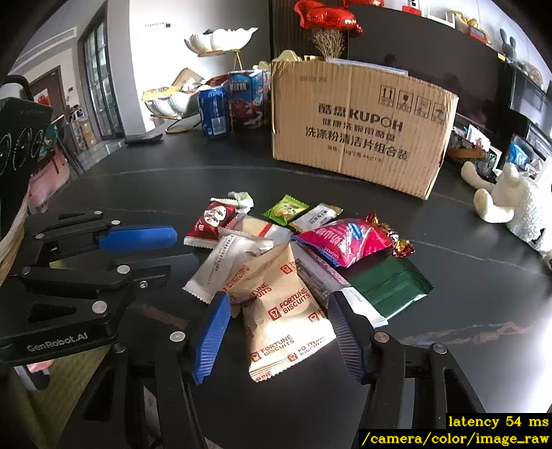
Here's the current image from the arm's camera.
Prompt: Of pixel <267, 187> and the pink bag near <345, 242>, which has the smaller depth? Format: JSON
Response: {"answer": "pink bag near <345, 242>"}

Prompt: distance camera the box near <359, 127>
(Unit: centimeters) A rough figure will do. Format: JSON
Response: {"answer_cm": 21}

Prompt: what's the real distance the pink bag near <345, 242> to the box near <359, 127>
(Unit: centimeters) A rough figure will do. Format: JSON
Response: {"answer_cm": 15}

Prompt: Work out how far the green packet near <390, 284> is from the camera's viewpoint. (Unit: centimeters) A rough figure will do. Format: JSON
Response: {"answer_cm": 15}

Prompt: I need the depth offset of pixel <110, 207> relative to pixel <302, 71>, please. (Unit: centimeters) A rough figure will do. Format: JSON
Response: {"answer_cm": 6}

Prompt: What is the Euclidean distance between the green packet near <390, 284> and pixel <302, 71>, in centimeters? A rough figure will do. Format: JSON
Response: {"answer_cm": 24}

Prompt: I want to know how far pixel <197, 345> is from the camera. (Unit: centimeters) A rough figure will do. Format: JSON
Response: {"answer_cm": 7}

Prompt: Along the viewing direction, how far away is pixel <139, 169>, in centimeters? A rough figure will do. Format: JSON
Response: {"answer_cm": 34}

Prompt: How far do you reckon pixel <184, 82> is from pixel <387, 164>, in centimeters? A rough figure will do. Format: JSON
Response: {"answer_cm": 243}

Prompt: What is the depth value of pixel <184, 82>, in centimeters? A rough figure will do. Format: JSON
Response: {"answer_cm": 168}

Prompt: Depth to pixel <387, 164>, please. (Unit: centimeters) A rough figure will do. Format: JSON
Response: {"answer_cm": 23}

